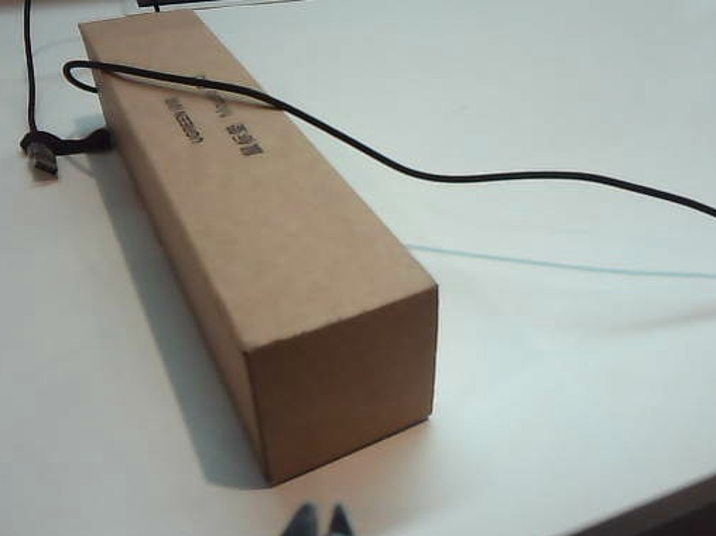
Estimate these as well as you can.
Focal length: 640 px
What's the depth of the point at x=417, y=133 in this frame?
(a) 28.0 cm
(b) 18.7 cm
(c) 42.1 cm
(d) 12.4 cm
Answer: c
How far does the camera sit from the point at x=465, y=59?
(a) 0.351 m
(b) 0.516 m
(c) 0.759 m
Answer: b
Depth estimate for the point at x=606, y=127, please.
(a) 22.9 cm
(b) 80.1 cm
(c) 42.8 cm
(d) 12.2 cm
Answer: c
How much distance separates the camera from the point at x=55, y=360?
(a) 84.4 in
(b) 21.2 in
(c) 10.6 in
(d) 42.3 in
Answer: c
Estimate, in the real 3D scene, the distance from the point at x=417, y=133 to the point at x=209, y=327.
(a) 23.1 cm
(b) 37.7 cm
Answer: a
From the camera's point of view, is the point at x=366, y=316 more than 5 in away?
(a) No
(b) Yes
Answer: b
